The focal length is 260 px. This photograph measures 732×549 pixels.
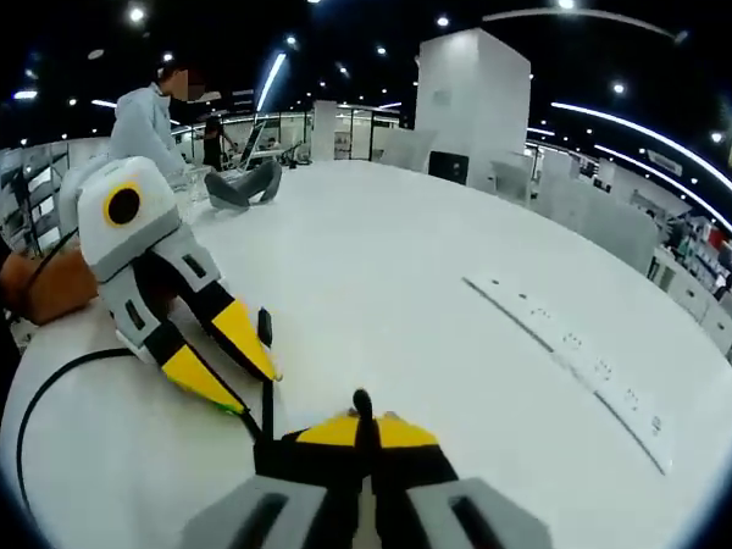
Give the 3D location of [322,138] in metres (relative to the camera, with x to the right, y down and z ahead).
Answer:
(-1.044, -3.342, 5.589)

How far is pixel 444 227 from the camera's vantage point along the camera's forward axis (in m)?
0.425

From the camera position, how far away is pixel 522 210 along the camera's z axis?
0.719 metres

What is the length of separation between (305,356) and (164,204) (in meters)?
0.143

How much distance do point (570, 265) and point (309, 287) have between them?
42.8 cm

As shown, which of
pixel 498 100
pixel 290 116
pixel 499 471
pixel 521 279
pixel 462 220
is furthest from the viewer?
pixel 290 116

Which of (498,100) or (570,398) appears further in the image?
(498,100)

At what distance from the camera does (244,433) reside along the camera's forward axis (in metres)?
0.106

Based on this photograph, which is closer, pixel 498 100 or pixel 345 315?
pixel 345 315

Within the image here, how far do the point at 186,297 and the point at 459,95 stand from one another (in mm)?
3061

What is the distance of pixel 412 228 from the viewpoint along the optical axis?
1.331 feet

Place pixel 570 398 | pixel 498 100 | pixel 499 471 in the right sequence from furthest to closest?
pixel 498 100 > pixel 570 398 > pixel 499 471

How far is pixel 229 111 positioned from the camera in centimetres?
497.7

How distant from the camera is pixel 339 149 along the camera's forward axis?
588.2cm

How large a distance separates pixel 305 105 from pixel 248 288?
6596 millimetres

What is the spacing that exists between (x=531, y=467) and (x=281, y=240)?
1.160ft

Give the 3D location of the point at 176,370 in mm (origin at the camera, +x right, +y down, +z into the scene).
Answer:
(-99, 48, 99)

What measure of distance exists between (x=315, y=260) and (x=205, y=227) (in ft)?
0.857

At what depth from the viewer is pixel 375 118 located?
5562 mm

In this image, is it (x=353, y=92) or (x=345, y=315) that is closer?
(x=345, y=315)

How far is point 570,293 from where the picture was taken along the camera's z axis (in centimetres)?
25.8

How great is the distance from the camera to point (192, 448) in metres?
0.089

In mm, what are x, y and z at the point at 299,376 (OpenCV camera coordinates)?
(-41, 62, 146)
